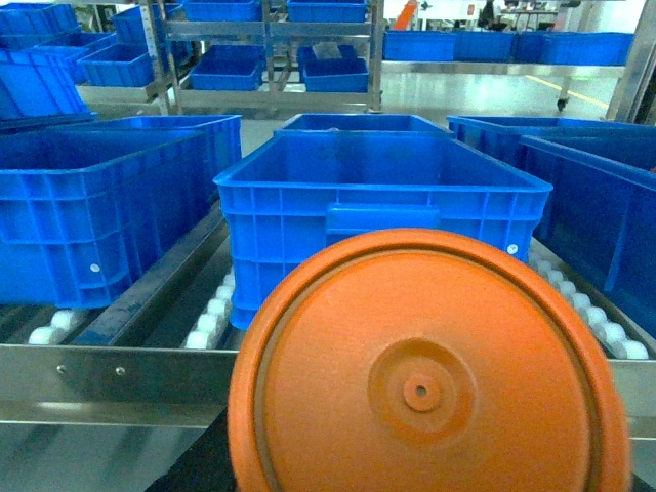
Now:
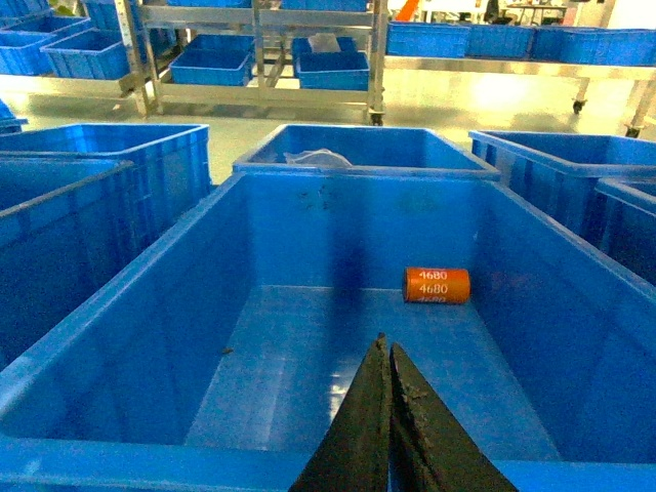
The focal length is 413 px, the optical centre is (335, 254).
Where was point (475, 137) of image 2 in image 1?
[450, 120]
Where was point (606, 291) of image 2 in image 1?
[488, 172]
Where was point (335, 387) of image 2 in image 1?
hidden
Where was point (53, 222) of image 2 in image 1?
[172, 158]
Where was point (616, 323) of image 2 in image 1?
[491, 185]
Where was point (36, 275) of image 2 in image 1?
[166, 187]
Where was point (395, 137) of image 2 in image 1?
[387, 121]
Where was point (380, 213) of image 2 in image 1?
[373, 160]
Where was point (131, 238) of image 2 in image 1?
[203, 183]
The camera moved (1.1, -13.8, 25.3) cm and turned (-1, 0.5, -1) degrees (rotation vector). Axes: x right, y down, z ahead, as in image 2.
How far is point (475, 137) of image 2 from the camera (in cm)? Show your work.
Match in image 1: (450, 120)
Lens distortion: small
With the camera's turn undone = (450, 120) rotated by (1, -0.5, 1) degrees = (449, 114)
Shift in x = 449 - 475 = -26 px
Pixels from centre = 449 - 335 = 114 px
Depth = (focal length * move right - pixels from centre * move ahead) / shift = (413 * 1.1 - 114 * 25.3) / (-26) = (454.3 - 2884.2) / (-26) = -2429.9 / (-26) = 93.5 cm
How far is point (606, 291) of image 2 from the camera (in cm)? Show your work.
Match in image 1: (488, 172)
Lens distortion: small
With the camera's turn undone = (488, 172) rotated by (1, -0.5, 1) degrees = (486, 167)
Shift in y = 167 - 291 = -124 px
Pixels from centre = 167 - 254 = -87 px
Depth = (focal length * move down - pixels from centre * move ahead) / shift = (413 * (-13.8) - (-87) * 25.3) / (-124) = (-5699.4 - (-2201.1)) / (-124) = -3498.3 / (-124) = 28.2 cm
